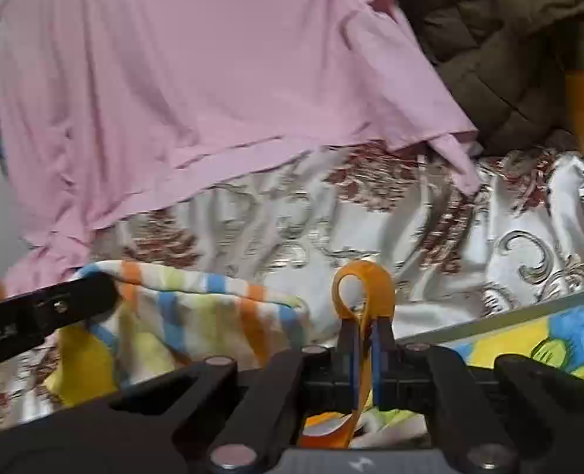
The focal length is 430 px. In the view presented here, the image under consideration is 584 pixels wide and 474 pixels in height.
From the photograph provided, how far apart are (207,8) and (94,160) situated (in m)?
0.435

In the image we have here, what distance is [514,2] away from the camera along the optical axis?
0.415m

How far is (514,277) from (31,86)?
1.182m

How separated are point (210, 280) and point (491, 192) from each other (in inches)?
16.90

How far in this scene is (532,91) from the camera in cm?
50.9

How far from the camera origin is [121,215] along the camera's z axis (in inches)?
30.47

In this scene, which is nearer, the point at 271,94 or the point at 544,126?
the point at 544,126

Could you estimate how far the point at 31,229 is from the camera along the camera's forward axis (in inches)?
40.85

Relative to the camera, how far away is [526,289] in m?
0.365

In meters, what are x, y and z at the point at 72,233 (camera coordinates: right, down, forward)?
(-0.505, -0.005, 0.912)

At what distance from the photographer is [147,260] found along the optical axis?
67.5 cm

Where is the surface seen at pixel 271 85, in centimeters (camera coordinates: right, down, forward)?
(-5.0, -32.5, 90.4)

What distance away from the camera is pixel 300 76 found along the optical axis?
89.6 cm

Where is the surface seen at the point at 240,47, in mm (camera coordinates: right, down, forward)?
(-124, -412, 895)

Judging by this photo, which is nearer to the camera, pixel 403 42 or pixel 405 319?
pixel 405 319

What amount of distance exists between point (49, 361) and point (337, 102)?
0.723m

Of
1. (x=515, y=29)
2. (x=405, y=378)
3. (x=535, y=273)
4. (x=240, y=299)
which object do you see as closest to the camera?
(x=405, y=378)

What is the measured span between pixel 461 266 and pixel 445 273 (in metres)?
0.024

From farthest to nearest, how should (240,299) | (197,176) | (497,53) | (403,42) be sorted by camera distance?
(197,176) → (403,42) → (497,53) → (240,299)

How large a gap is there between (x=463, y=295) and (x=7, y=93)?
121.3cm

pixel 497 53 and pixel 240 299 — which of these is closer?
pixel 240 299

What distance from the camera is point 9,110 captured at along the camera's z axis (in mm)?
992

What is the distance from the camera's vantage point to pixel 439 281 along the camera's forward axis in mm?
507
